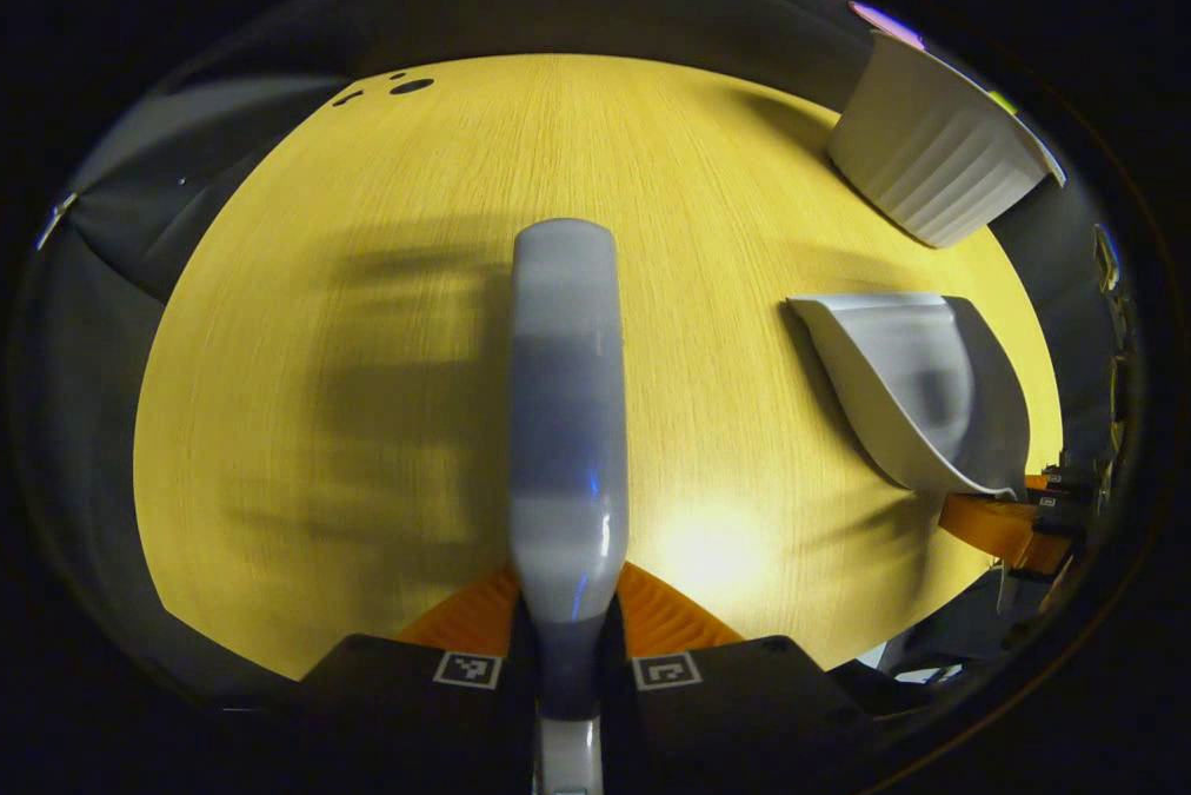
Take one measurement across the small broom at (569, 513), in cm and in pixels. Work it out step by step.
Real span ~ 3.3 cm
Edges: (508, 513), (627, 513)
Span in pixels = 627 - 508 = 119 px
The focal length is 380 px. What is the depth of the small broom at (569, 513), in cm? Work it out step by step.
Distance = focal length * real span / span in pixels = 380 * 3.3 / 119 = 10.5 cm
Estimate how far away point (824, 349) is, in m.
0.17
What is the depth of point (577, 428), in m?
0.10
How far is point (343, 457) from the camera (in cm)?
15.0
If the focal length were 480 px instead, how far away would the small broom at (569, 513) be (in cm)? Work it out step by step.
Distance = focal length * real span / span in pixels = 480 * 3.3 / 119 = 13.3 cm
